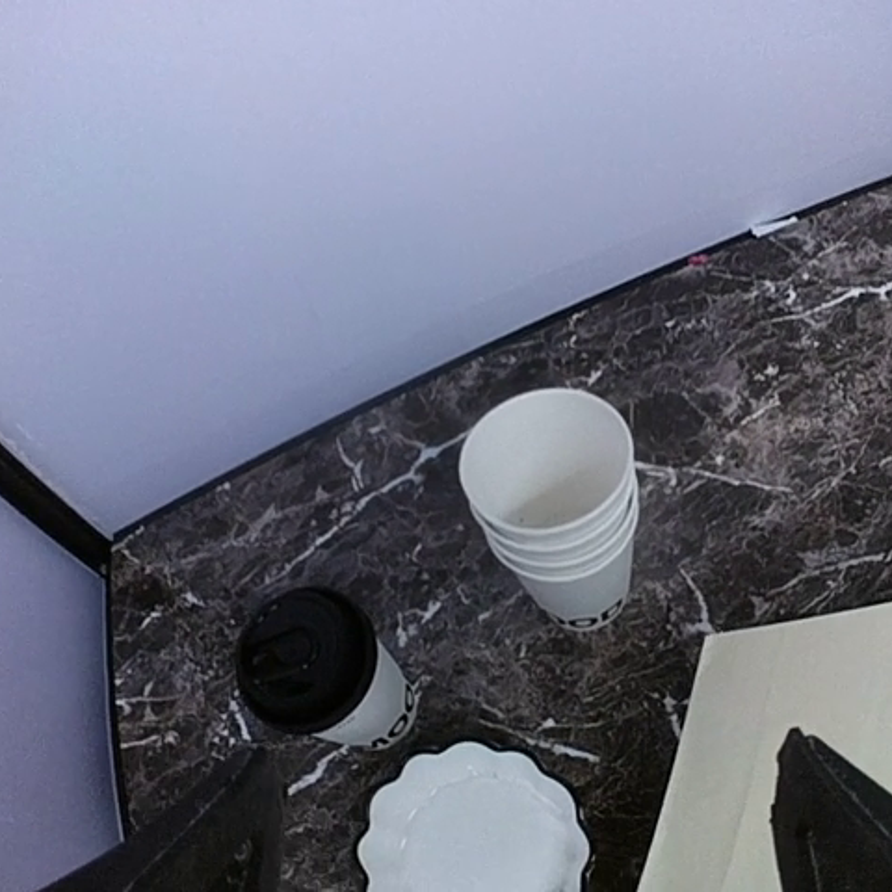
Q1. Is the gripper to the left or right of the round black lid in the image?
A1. right

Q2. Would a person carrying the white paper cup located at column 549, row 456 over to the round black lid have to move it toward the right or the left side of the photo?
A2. left

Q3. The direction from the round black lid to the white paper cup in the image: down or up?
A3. up

